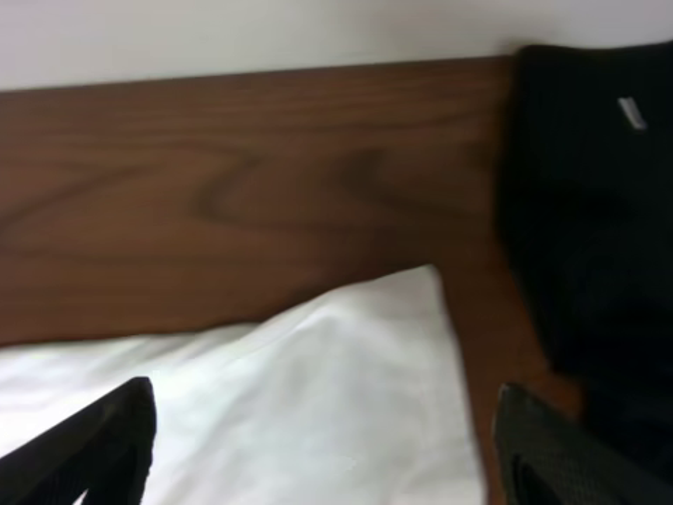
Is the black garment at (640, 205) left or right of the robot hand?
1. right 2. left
1
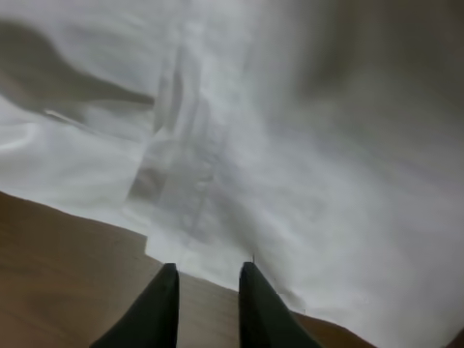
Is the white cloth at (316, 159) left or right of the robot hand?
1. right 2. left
1
